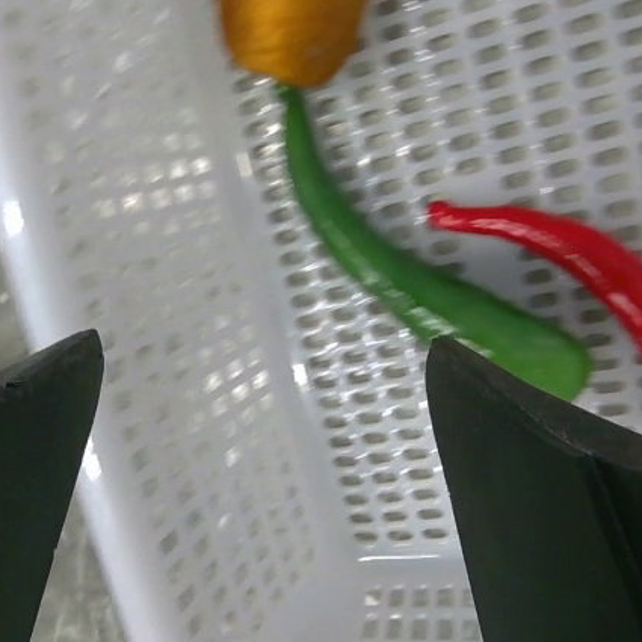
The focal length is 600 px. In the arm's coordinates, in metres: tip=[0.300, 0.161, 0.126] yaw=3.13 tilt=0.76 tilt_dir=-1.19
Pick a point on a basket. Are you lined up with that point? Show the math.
Basket: pixel (543, 61)
Where the gripper would land if it went straight down: (345, 286)
Error right in the image ≈ 0.065 m
Error up in the image ≈ 0.084 m
Image right, in the arm's axes = (cos(yaw), sin(yaw)) = (cos(3.13), sin(3.13)) = (-1.000, 0.012)
Image up, in the arm's axes = (-sin(yaw), cos(yaw)) = (-0.012, -1.000)
Move = error right * image right + error up * image up = 0.065 * (-1.000, 0.012) + 0.084 * (-0.012, -1.000) = (-0.066, -0.083) m
Goal = tip + move = (0.300, 0.161) + (-0.066, -0.083) = (0.234, 0.078) m
Length of the move = sqrt((-0.066)^2 + (-0.083)^2) = 0.106 m
Lined up (within 0.02 m)? 0.106 >= 0.02, so no
